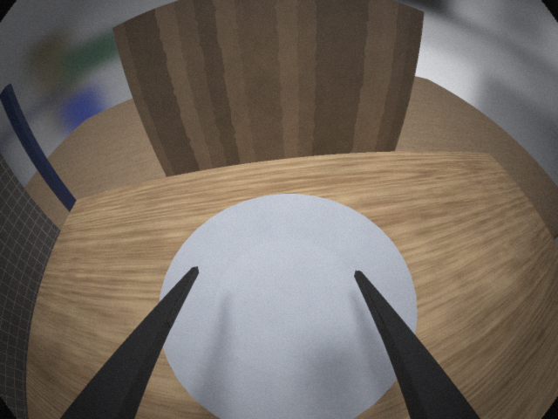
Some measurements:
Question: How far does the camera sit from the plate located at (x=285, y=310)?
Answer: About 0.133 m

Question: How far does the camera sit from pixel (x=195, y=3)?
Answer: About 0.277 m

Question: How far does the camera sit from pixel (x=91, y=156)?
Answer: About 1.738 m

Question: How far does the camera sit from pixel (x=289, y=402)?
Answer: About 0.086 m

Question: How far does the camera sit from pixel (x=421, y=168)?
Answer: About 0.234 m

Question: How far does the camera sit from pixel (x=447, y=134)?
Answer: About 1.602 m

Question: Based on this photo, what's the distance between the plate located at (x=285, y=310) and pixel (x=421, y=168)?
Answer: About 0.248 m

